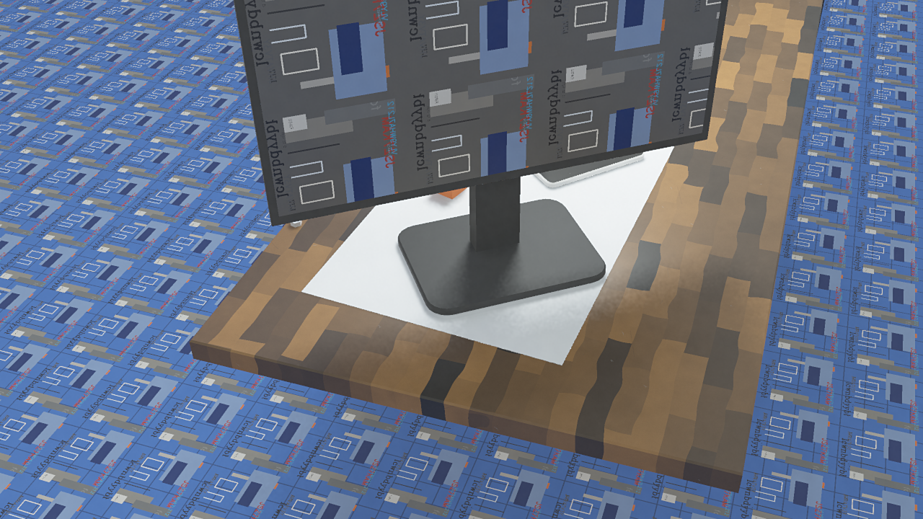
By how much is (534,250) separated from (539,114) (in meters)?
0.18

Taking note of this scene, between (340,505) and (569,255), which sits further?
(340,505)

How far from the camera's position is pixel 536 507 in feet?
6.19

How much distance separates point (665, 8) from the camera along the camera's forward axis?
3.562 ft

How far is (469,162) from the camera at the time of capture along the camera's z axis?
1124 mm

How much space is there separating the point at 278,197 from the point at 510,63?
28.2 cm

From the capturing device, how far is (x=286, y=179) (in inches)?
41.87

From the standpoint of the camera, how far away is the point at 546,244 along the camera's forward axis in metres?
1.23

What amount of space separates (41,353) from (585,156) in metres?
1.55

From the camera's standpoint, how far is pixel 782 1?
178.2 centimetres

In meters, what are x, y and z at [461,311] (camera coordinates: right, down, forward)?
(0.000, 0.058, 1.141)

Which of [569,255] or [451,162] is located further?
[569,255]

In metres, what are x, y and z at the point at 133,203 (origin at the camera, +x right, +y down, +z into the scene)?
(-0.871, -0.148, 2.694)

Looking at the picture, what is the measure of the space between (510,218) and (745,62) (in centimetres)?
62.1

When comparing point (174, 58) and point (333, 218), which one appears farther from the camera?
point (174, 58)

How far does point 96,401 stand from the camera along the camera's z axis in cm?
212.3

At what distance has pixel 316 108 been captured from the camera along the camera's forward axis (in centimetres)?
102.5
